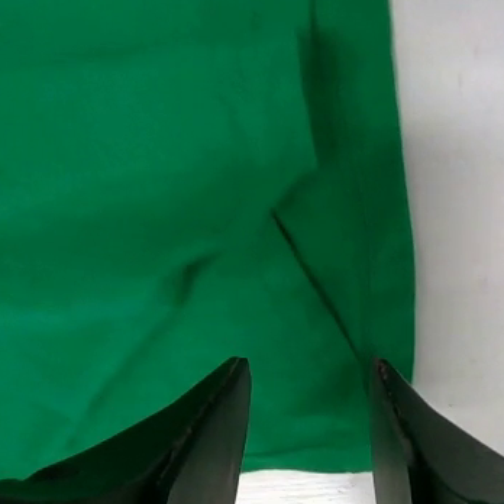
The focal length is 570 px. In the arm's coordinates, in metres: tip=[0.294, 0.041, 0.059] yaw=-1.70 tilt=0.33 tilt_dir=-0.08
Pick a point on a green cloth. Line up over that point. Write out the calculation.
Green cloth: at (136, 184)
Where the gripper would land: (316, 278)
Gap right in the picture: about -0.054 m
Gap up in the picture: about 0.034 m
Picture right, in the arm's axes = (cos(yaw), sin(yaw)) = (cos(-1.70), sin(-1.70)) = (-0.129, -0.992)
Picture up, in the arm's axes = (-sin(yaw), cos(yaw)) = (0.992, -0.129)
Move = gap right * picture right + gap up * picture up = -0.054 * (-0.129, -0.992) + 0.034 * (0.992, -0.129) = (0.041, 0.049) m
New position = tip + move = (0.294, 0.041) + (0.041, 0.049) = (0.335, 0.090) m
Length of the move = sqrt(0.041^2 + 0.049^2) = 0.064 m
Lined up before moving (within 0.02 m)? 0.064 >= 0.02, so no
